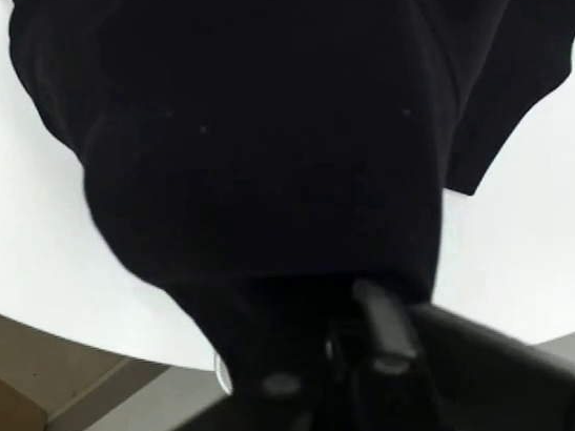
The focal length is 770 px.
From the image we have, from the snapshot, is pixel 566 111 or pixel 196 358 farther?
pixel 196 358

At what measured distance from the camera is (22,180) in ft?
1.507

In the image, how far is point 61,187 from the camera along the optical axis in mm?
466

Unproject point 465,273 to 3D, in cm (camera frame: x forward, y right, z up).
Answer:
(56.0, 12.7, -4.2)

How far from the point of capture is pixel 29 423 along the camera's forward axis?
1412mm

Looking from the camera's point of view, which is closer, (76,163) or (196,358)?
(76,163)

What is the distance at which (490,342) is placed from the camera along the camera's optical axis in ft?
0.444

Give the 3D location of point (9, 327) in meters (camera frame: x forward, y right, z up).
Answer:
(1.362, -0.501, -0.202)

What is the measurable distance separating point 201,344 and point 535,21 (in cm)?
30.3

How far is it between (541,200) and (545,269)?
6.3 cm

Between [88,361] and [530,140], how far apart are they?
44.26 inches

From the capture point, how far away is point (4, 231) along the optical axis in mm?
476

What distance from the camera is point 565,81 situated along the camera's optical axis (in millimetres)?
486

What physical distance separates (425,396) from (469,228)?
1.439 feet

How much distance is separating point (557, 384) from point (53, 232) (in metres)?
0.407

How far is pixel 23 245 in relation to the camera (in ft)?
1.589

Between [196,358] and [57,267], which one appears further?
[196,358]

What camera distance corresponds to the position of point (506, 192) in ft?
1.724

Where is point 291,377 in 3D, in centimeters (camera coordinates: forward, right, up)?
(12.1, 0.1, -2.6)

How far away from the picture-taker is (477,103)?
47.7 centimetres

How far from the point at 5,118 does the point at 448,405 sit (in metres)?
0.371

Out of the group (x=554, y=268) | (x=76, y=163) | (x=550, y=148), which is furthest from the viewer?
(x=554, y=268)

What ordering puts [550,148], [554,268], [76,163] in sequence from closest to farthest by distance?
1. [76,163]
2. [550,148]
3. [554,268]
